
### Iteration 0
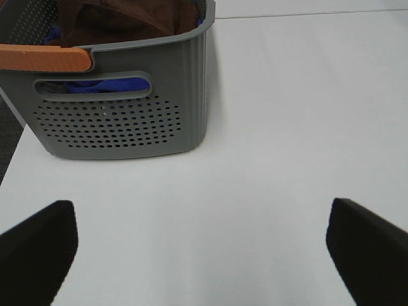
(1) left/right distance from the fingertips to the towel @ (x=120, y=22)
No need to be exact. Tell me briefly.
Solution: For the towel @ (x=120, y=22): 113 mm left.

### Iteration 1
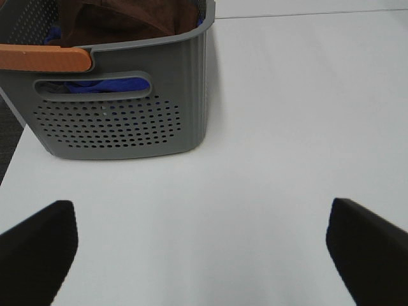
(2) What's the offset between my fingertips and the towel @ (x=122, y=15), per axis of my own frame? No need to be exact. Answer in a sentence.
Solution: You'd move 110 mm left, 77 mm up and 387 mm forward.
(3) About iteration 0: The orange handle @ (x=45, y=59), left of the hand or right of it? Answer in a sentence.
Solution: That's left.
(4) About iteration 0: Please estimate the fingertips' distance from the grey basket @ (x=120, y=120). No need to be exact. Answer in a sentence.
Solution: It's 278 mm.
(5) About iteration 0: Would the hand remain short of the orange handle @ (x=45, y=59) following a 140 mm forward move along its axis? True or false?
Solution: true
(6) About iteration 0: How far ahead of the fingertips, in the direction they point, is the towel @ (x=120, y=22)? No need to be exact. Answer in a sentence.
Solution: The towel @ (x=120, y=22) is 390 mm ahead.
